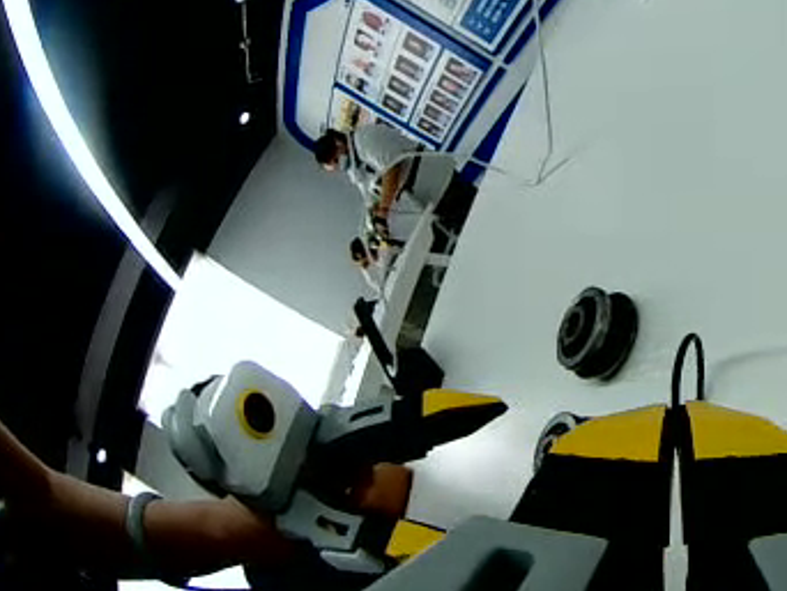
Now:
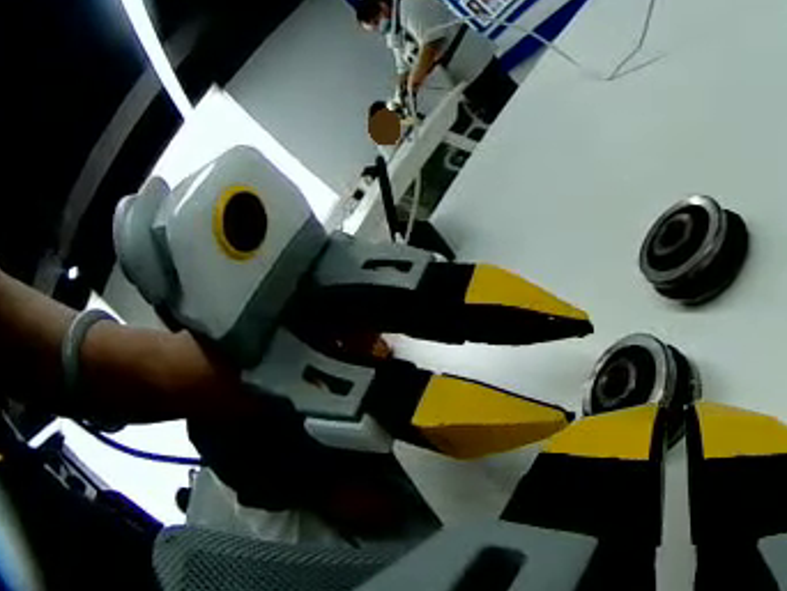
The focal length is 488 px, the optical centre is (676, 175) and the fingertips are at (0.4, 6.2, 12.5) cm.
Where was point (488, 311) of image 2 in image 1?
[446, 419]
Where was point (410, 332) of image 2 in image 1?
[391, 460]
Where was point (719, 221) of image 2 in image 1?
[604, 306]
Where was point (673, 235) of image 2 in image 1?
[573, 326]
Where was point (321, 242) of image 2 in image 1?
[314, 418]
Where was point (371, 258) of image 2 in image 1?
[354, 414]
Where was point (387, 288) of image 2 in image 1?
[371, 426]
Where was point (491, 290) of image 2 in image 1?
[445, 402]
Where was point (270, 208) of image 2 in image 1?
[273, 400]
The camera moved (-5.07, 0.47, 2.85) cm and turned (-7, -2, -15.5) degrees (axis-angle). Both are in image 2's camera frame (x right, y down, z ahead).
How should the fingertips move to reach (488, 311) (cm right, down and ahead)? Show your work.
In image 1: (446, 419)
Lens distortion: too large to triangulate
Depth by eye ~ 15.7 cm
Right of the camera ~ -6.5 cm
Down from the camera ~ 4.8 cm
From the fingertips = (right, down, depth) - fingertips = (-6.5, 4.8, 15.7) - (0.4, 6.2, 12.5) = (-6.9, -1.4, 3.2) cm
Would the fingertips close on that exact spot? no
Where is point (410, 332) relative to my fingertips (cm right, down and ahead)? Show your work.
In image 1: (391, 460)
Lens distortion: too large to triangulate
Depth by eye ~ 17.0 cm
Right of the camera ~ -10.8 cm
Down from the camera ~ 6.4 cm
From the fingertips = (right, down, depth) - fingertips = (-10.8, 6.4, 17.0) - (0.4, 6.2, 12.5) = (-11.2, 0.2, 4.5) cm
Would the fingertips close on that exact spot? no
